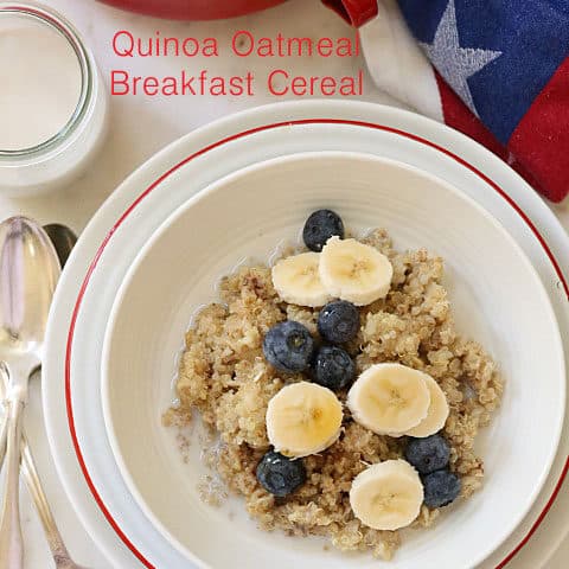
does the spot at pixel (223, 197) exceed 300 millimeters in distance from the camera yep
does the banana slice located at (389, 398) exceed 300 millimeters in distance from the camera yep
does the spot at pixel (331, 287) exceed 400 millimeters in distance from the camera yep
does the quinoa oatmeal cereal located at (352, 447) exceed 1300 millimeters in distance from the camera nope
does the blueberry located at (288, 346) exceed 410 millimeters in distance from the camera yep
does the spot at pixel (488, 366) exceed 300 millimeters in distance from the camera yep
